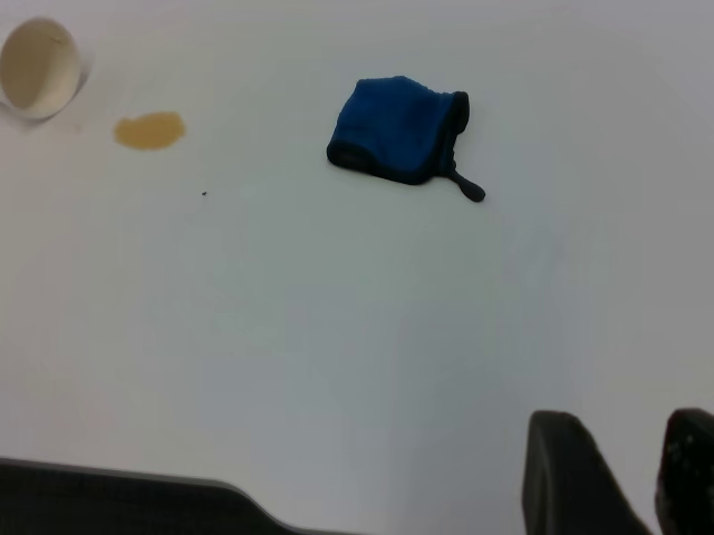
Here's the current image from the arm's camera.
approx. length of the tea stain: 6.6 cm
depth to the tea stain: 64.0 cm
Euclidean distance the cup @ (39,67) to the tea stain @ (151,132): 13.0 cm
